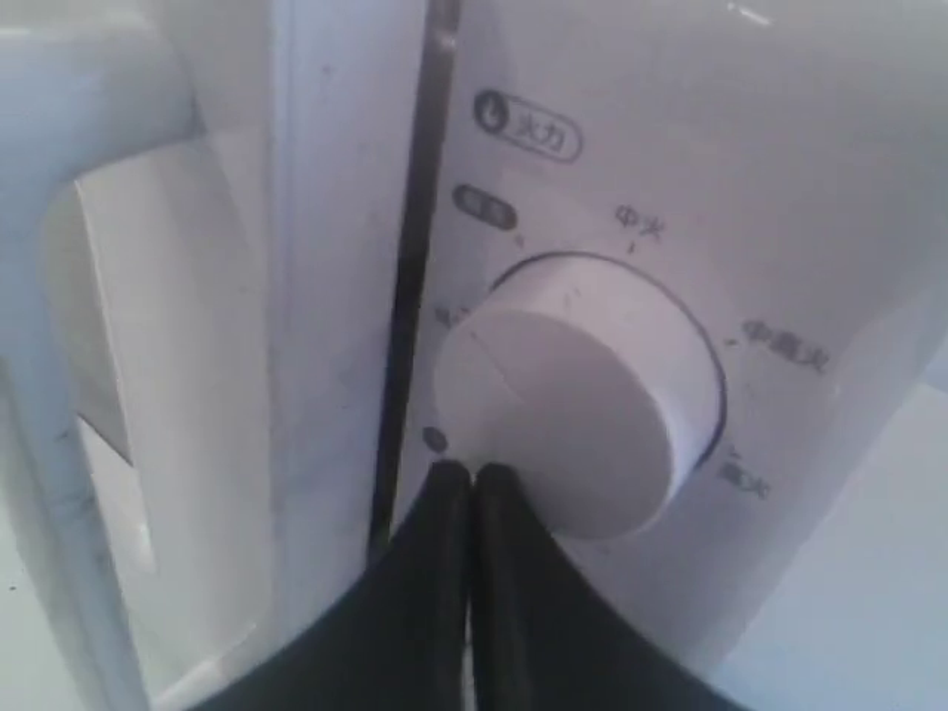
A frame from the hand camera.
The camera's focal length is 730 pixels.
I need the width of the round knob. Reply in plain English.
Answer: Measured across, the round knob comes to 0.037 meters.
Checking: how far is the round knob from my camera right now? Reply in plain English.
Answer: From the look of it, the round knob is 0.103 meters from the camera.
